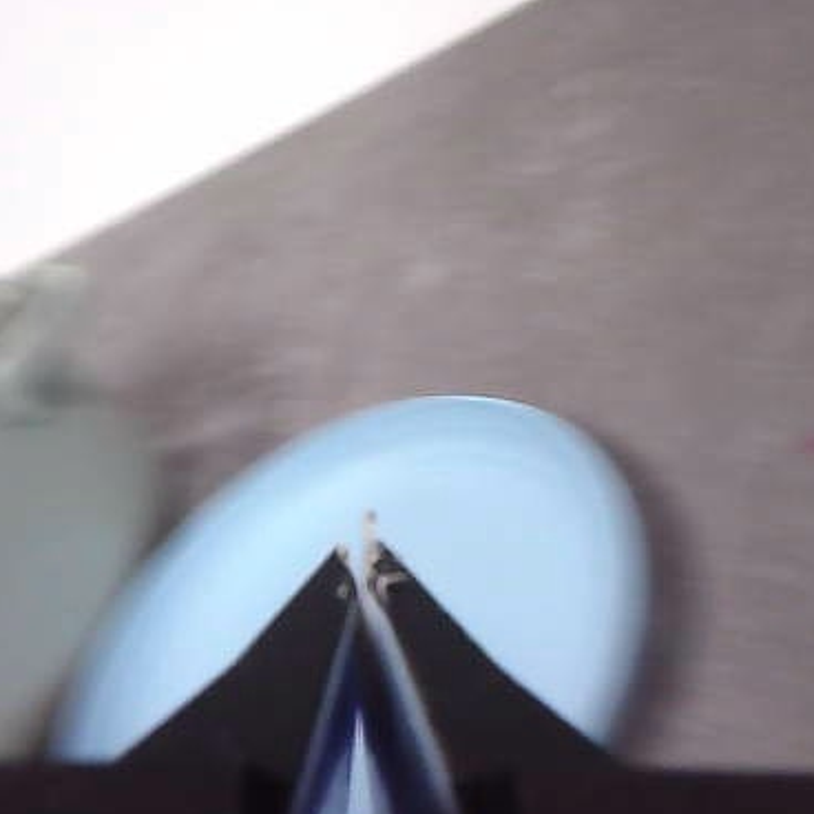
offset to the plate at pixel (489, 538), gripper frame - right: 0.041 meters, down: 0.091 meters, forward: 0.165 meters
